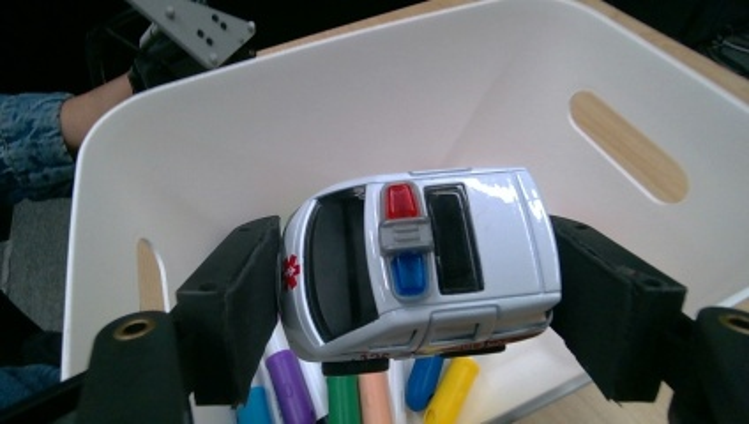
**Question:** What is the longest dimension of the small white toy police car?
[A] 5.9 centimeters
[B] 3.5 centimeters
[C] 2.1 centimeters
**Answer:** A

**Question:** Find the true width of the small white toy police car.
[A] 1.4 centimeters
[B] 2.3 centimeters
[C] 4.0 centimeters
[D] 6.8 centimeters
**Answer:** C

